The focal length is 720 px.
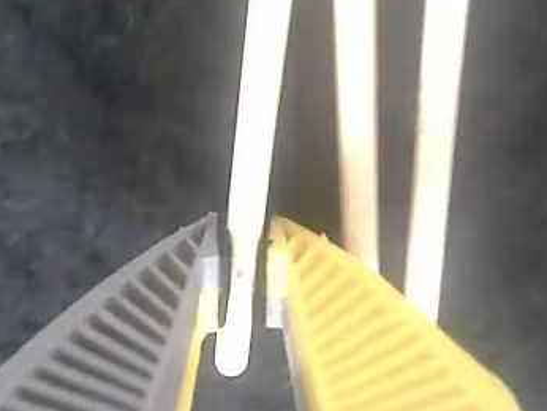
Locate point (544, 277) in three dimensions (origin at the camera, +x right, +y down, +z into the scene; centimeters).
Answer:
(4.8, 1.3, 12.8)

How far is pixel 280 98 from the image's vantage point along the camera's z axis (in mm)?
117

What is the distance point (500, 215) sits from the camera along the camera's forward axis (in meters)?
0.122

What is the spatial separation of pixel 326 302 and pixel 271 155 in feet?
0.092

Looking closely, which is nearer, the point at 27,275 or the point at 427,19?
the point at 427,19

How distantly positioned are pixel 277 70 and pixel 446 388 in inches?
2.12

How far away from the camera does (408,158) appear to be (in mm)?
120

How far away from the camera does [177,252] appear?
0.116 meters

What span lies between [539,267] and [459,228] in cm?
1.7

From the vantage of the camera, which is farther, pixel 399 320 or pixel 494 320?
pixel 494 320

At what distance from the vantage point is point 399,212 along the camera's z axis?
12.5 centimetres

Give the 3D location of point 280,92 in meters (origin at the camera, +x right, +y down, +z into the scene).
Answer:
(0.001, -0.018, 0.117)

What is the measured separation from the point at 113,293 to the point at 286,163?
0.117 feet

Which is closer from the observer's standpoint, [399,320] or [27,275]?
[399,320]

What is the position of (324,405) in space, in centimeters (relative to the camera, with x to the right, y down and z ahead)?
(0.6, 2.4, 9.1)

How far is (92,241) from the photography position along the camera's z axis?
0.132 m

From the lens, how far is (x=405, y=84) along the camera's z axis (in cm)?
11.4

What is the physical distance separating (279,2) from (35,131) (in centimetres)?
4.8

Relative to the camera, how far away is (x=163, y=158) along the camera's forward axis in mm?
123

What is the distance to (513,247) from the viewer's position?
0.125 meters

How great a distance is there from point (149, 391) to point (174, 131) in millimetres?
44
